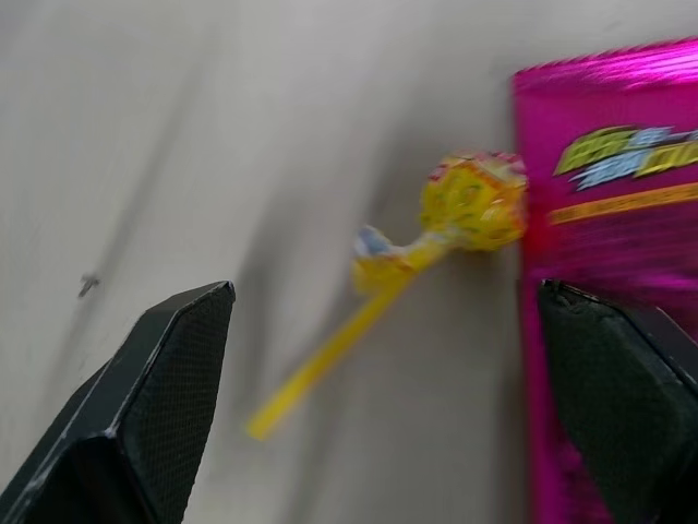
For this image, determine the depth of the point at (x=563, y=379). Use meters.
It's 0.081 m away.
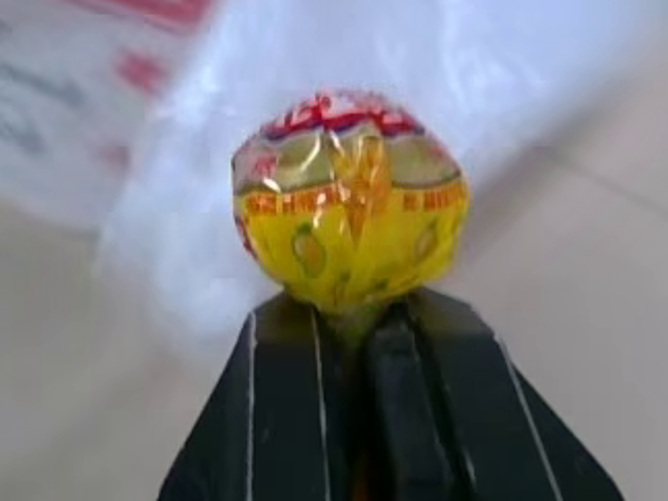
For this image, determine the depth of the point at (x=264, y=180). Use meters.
It's 0.086 m away.
